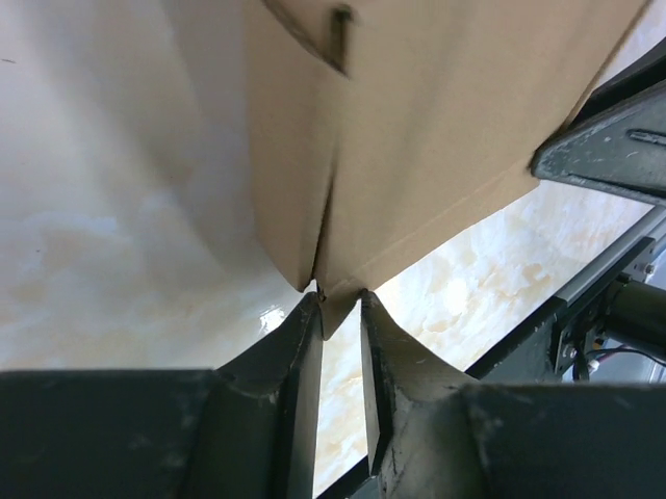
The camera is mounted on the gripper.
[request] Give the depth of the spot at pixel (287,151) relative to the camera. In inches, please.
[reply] around 4.3 inches
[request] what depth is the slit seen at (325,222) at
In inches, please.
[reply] around 4.6 inches
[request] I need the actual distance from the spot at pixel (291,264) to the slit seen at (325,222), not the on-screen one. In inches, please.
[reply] around 0.8 inches
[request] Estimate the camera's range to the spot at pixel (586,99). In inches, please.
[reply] around 6.4 inches
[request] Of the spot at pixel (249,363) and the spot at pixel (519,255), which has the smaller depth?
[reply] the spot at pixel (249,363)
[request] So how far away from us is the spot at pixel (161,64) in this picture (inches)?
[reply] around 4.2 inches
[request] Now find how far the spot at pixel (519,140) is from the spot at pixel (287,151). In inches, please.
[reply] around 3.7 inches
